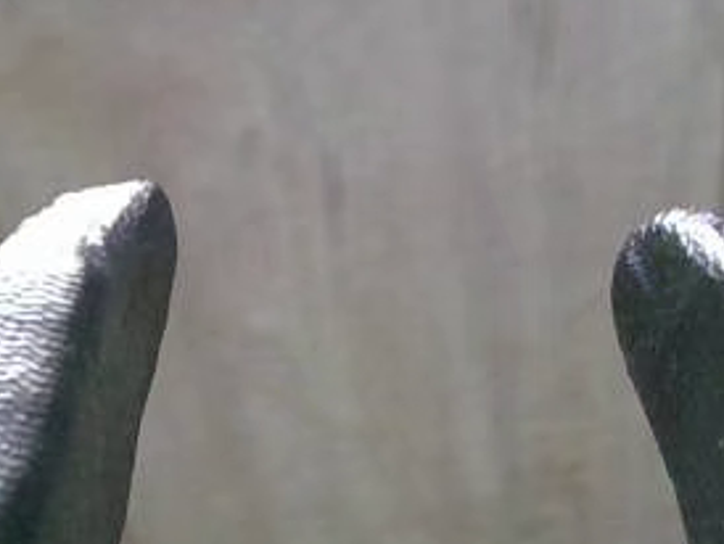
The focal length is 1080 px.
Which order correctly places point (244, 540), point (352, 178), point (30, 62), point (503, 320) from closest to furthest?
point (30, 62) < point (352, 178) < point (503, 320) < point (244, 540)

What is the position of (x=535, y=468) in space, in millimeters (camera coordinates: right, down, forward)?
(108, 123, 704)

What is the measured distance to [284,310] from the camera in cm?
57.7

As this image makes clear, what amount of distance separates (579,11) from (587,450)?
0.318 m

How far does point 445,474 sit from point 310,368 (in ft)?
0.449

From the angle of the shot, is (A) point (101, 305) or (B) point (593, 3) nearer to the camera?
(A) point (101, 305)

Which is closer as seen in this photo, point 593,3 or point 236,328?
point 593,3

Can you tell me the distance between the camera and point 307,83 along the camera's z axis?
486 mm

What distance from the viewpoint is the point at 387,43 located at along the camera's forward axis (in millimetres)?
479

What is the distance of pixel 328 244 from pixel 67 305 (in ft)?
1.569

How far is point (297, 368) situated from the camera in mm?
607

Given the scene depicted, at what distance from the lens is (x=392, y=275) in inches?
22.53

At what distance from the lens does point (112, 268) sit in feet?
0.261

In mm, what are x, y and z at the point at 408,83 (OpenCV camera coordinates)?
(21, -87, 494)

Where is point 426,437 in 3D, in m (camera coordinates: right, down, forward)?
(0.037, 0.098, 0.665)

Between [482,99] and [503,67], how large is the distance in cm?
1.9

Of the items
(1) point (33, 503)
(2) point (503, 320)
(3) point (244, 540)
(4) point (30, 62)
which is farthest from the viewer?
(3) point (244, 540)

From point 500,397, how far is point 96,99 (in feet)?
1.004

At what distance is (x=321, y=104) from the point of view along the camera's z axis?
49.5cm

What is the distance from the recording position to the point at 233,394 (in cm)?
61.4

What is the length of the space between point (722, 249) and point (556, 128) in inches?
17.58

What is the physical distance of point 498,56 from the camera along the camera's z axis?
0.492m

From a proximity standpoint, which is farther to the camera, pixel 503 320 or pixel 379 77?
pixel 503 320
